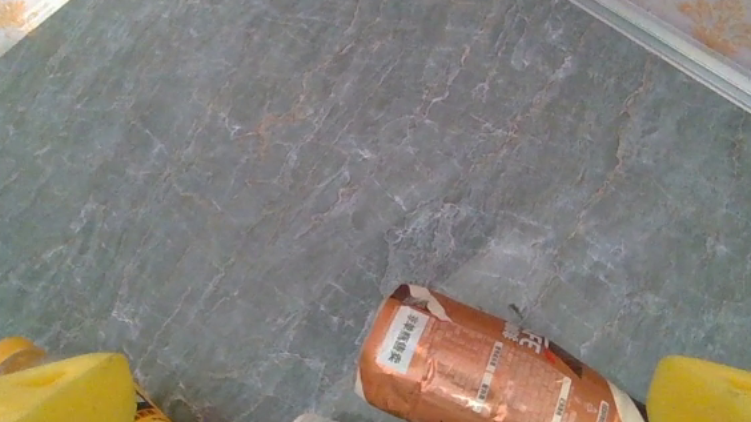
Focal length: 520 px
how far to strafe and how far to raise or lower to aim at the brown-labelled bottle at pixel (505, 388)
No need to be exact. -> right: 2in, then down: 4in
